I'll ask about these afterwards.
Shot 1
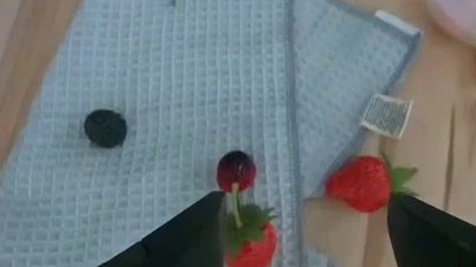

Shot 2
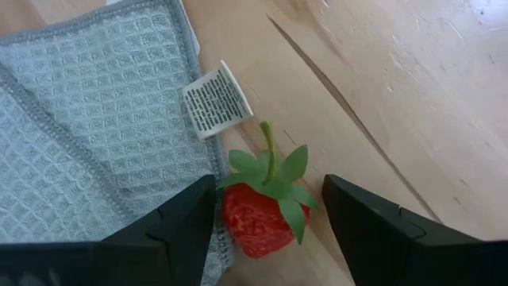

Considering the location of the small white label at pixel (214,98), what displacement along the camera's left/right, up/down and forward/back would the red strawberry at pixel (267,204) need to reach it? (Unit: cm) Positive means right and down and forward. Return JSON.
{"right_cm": -2.1, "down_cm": -4.0, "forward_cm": 1.7}
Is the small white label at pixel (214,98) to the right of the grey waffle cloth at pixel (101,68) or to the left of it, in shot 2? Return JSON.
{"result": "right"}
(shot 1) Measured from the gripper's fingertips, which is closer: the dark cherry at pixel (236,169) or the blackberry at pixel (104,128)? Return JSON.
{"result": "dark cherry"}
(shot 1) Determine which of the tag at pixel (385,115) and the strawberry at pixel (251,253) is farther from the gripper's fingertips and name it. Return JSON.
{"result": "tag"}
